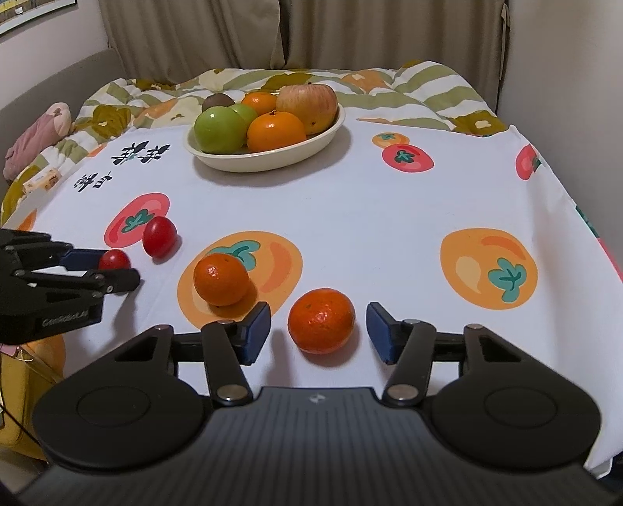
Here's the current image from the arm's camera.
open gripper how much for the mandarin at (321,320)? 3.6 cm
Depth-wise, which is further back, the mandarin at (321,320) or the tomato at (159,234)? the tomato
